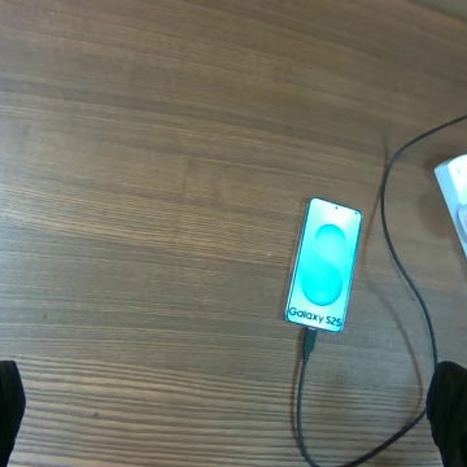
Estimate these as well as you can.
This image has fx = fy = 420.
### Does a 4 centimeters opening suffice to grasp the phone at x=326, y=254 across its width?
No

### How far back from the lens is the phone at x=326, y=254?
The depth is 48.3 centimeters.

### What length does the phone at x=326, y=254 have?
My estimate is 14.5 centimeters.

